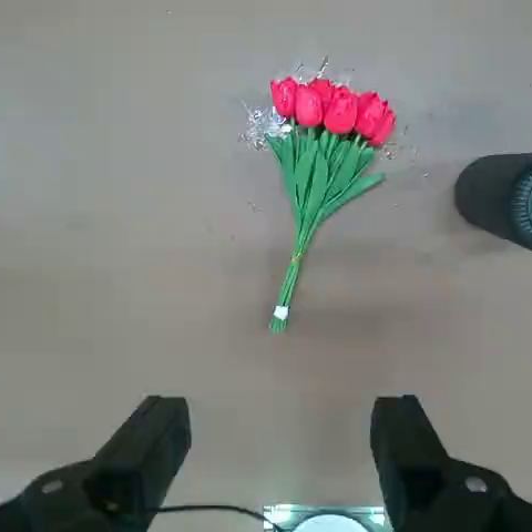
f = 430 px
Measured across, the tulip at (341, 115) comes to 3.4 cm.
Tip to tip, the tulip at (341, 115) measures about 5.5 cm.
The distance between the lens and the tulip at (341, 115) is 50.7 cm.
